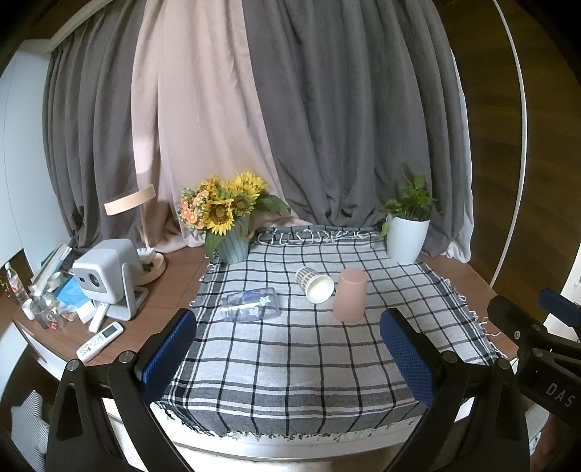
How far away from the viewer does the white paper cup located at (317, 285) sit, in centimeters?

around 51.4 centimeters

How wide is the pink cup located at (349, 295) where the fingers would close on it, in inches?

around 2.5 inches

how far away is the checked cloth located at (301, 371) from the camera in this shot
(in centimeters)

around 35.6 centimeters

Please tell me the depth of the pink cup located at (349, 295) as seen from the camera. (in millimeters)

around 430 millimeters

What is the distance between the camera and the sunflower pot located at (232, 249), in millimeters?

around 669 millimeters

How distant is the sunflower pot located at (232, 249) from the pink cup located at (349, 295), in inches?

around 15.3 inches

